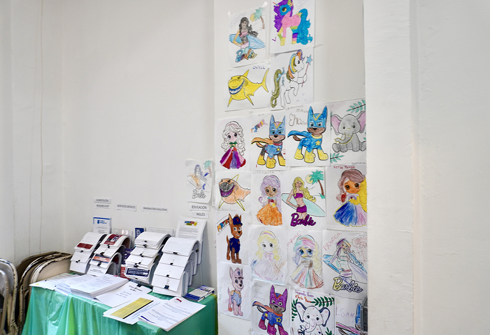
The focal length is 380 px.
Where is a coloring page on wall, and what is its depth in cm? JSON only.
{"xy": [345, 263], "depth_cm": 154.1}
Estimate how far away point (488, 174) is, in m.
1.17
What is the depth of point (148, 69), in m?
2.30
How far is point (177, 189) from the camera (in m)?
2.19
